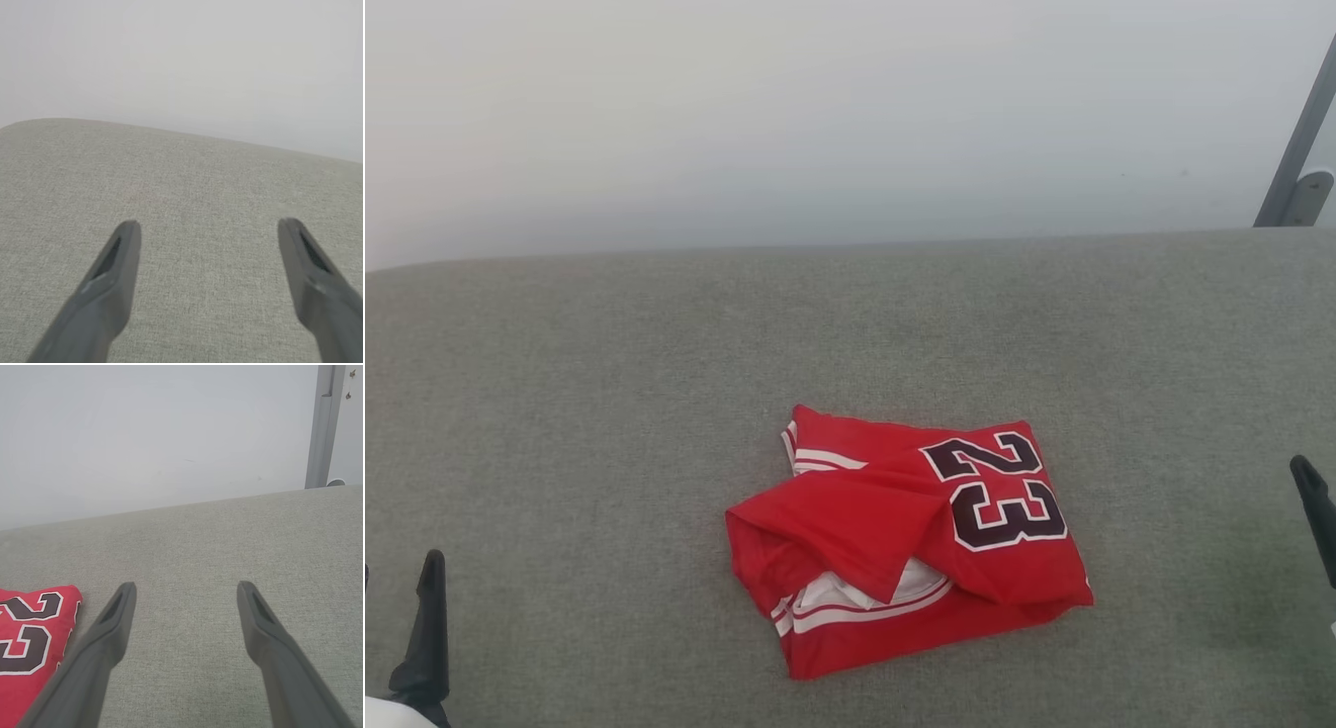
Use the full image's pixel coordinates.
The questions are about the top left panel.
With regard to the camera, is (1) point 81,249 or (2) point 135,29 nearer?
(1) point 81,249

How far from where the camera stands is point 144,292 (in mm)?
240

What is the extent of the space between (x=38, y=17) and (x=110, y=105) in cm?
17.1

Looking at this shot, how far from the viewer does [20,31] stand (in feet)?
1.83

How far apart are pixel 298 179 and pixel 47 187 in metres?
0.26

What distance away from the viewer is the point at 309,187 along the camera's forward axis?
366 mm

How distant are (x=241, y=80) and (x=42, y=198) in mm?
380

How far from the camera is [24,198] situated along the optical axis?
1.066 feet

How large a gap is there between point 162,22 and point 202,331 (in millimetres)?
465

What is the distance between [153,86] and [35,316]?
1.444 feet

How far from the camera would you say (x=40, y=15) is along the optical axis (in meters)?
0.54

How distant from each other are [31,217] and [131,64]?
0.35m

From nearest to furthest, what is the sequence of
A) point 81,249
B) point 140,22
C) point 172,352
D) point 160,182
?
1. point 172,352
2. point 81,249
3. point 160,182
4. point 140,22

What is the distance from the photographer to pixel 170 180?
14.07 inches

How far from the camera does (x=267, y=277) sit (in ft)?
0.83

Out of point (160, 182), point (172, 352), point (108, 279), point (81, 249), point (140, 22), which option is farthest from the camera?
point (140, 22)

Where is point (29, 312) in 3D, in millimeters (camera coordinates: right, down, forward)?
(-97, 83, 226)

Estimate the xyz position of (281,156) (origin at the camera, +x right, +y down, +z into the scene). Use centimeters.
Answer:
(12.7, -3.3, 42.8)

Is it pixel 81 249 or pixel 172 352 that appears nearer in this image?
pixel 172 352

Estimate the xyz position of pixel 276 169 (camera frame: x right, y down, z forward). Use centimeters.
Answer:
(11.2, -1.5, 39.5)

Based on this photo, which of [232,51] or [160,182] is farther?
[232,51]

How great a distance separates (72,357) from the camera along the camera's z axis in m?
0.07

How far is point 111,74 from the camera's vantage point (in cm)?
58.1
